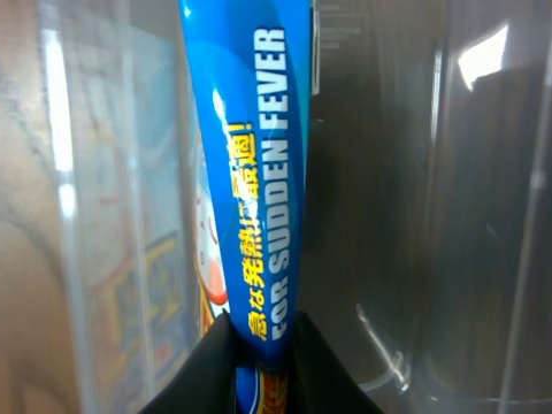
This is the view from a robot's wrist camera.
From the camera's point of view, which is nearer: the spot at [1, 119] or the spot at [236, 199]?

The spot at [236, 199]

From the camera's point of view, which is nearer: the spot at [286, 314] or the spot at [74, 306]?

The spot at [286, 314]

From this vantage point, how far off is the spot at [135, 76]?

17.1cm

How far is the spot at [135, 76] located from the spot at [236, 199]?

13.6cm

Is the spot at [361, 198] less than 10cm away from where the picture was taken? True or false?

False

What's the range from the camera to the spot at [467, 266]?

19.2cm

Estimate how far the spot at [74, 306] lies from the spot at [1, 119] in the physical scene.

10.1cm

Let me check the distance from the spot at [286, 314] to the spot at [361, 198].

12.4cm

